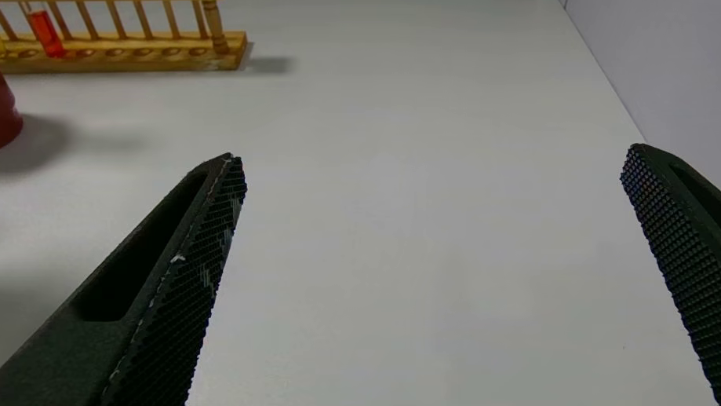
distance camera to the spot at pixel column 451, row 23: 68 cm.
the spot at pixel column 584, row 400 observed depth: 30 cm.
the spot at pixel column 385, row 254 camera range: 38 cm.
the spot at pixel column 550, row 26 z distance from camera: 67 cm.
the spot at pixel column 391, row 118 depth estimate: 51 cm.
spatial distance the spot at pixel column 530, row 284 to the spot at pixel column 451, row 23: 44 cm.
